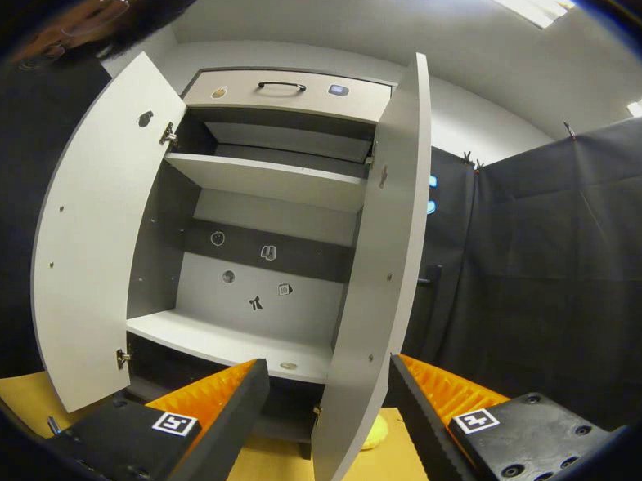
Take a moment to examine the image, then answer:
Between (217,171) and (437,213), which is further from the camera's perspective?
(437,213)

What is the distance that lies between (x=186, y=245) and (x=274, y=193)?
32.9cm

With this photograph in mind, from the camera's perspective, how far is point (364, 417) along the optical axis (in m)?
0.198

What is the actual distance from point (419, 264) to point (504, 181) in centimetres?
117.9

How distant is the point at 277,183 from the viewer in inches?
23.68

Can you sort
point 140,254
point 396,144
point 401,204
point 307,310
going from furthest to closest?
point 307,310, point 140,254, point 396,144, point 401,204

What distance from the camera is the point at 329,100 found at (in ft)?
1.668

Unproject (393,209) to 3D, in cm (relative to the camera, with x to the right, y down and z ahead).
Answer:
(8.3, -4.0, 28.8)

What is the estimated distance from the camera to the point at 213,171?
56.7 centimetres

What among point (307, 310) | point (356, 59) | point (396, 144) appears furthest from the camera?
point (356, 59)

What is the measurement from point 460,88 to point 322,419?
266.4cm

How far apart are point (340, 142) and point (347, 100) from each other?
0.477ft

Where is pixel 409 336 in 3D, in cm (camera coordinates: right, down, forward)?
(39.8, 49.4, 106.1)

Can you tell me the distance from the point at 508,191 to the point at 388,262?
3.617 feet

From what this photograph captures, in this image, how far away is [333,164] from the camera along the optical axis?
77.8 cm

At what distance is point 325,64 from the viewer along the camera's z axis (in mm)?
1655

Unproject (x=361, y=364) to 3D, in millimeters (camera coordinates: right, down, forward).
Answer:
(46, 160, 264)

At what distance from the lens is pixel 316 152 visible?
731 mm

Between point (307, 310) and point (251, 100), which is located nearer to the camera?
point (251, 100)

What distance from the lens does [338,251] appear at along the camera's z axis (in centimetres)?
77.2

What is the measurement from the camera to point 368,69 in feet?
5.579

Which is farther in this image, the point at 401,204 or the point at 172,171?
the point at 172,171

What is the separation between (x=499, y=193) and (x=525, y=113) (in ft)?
6.202
